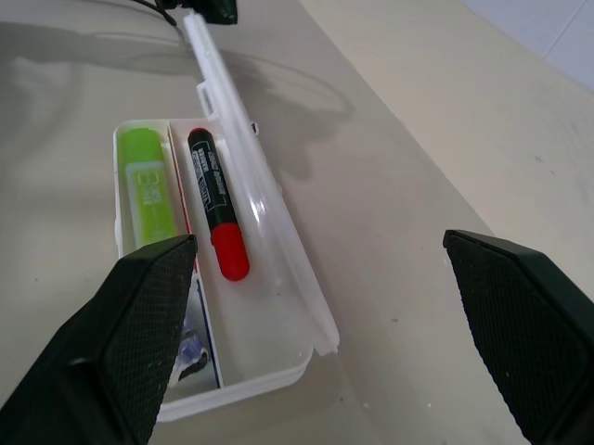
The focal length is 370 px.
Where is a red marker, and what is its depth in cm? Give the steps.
Location: (225, 236)
Opposite edges: (204, 208), (230, 200)
Span in the image = sqrt((230 - 204)^2 + (208 - 200)^2) = 27 px
Real span: about 1.6 cm
Depth = focal length * real span / span in the image = 370 * 1.6 / 27 = 21.9 cm
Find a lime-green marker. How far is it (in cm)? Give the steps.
Location: (141, 158)
Opposite edges: (127, 190), (166, 182)
Span in the image = sqrt((166 - 127)^2 + (190 - 182)^2) = 40 px
Real span: about 2.4 cm
Depth = focal length * real span / span in the image = 370 * 2.4 / 40 = 22.2 cm
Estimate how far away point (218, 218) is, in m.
0.218
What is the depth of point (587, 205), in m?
0.335
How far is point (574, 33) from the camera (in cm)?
48.4
